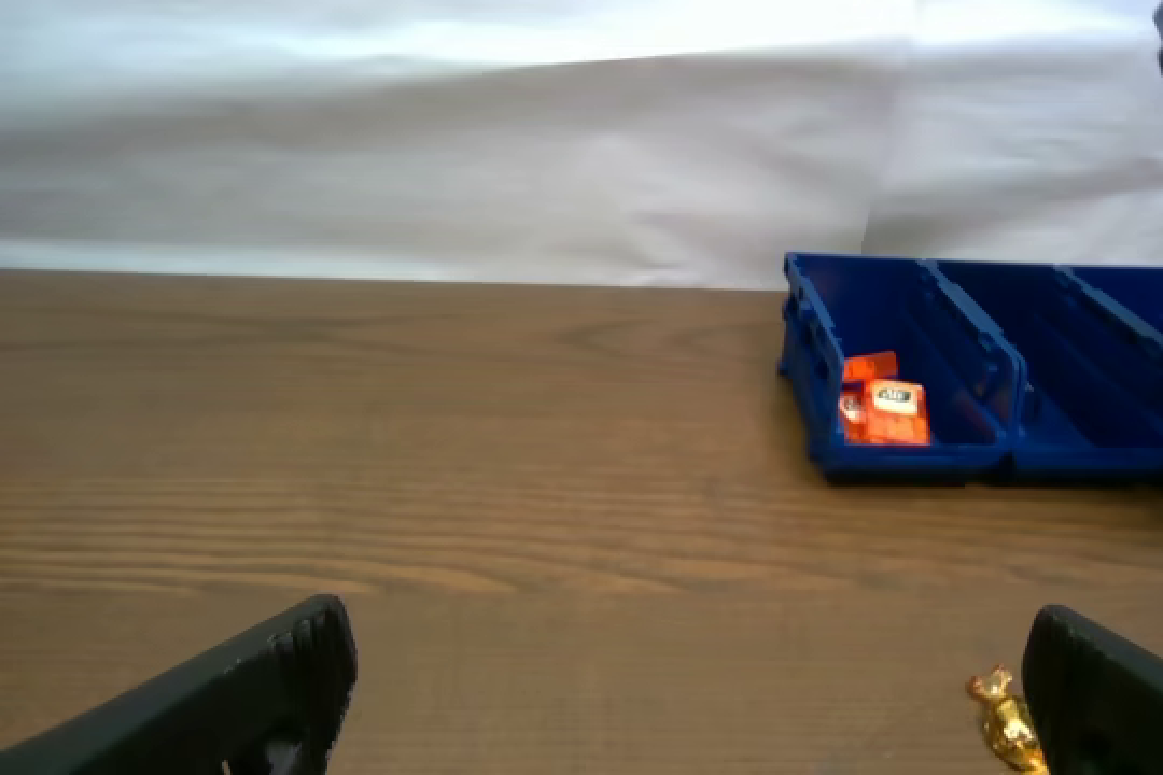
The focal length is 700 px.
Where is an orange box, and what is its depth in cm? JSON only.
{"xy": [897, 407], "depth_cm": 40.9}
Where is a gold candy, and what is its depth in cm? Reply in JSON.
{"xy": [1006, 724], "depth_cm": 27.1}
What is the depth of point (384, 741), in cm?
25.6
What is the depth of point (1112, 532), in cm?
37.6
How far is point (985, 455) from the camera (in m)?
0.38
